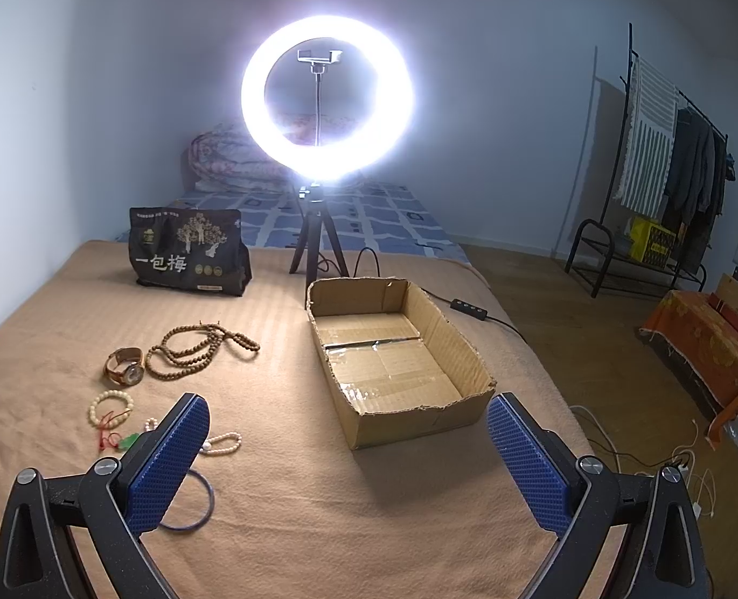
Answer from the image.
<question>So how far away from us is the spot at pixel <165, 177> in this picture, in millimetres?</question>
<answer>Roughly 984 millimetres.</answer>
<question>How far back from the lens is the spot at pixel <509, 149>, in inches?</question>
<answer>It's about 64.9 inches away.</answer>
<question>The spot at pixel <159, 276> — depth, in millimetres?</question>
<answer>It's about 509 millimetres away.</answer>
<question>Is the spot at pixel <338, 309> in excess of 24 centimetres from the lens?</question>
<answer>Yes</answer>
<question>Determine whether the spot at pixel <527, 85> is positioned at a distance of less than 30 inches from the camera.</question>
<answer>No</answer>
